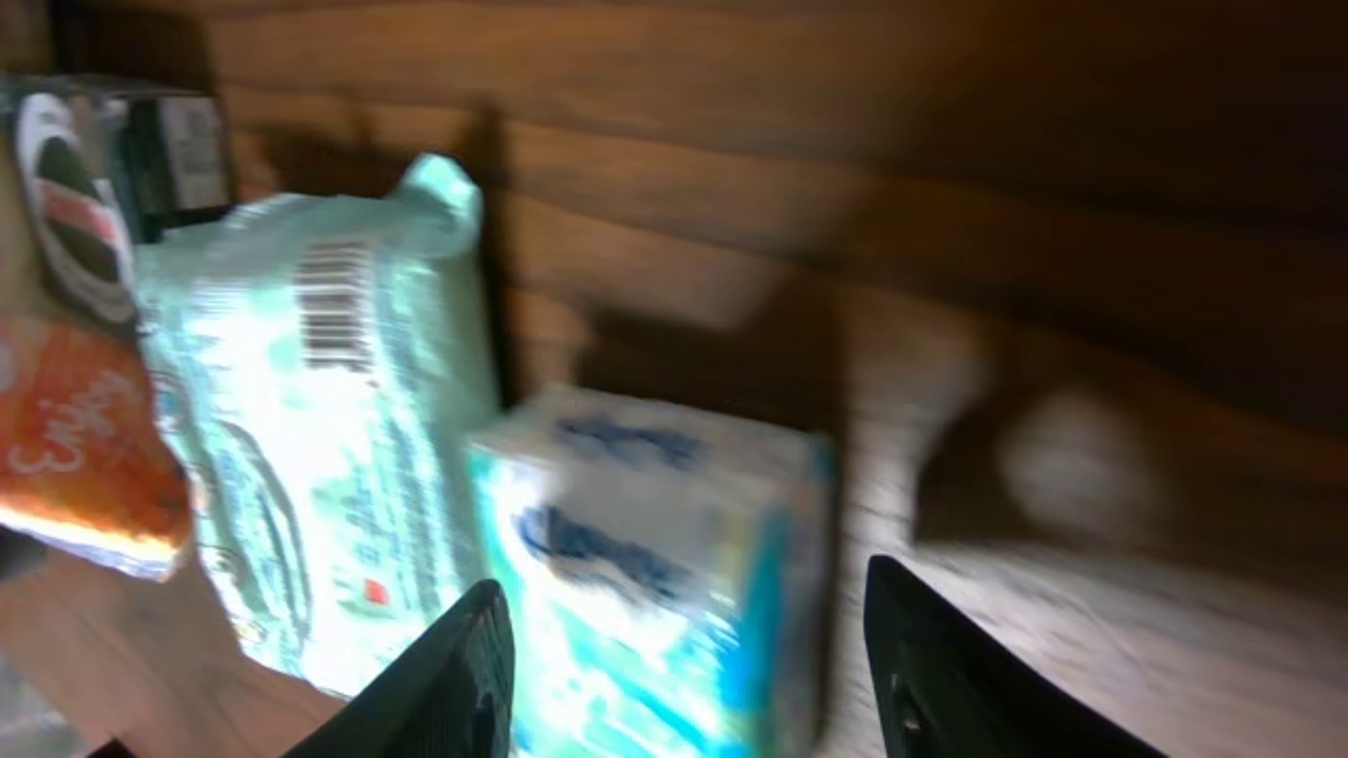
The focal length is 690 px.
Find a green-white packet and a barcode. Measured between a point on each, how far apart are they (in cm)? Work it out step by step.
Green-white packet: pixel (316, 348), depth ≈ 11.6 cm
Barcode: pixel (333, 272), depth ≈ 11.4 cm
Difference across the image ≈ 1.3 cm
Depth difference = 11.6 - 11.4 = 0.2 cm
Total distance = sqrt(difference across the image^2 + depth difference^2) = sqrt(1.3^2 + 0.2^2) = 1.3 cm
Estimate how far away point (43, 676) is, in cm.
58.3
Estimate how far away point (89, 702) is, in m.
0.510
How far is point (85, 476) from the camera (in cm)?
15.8
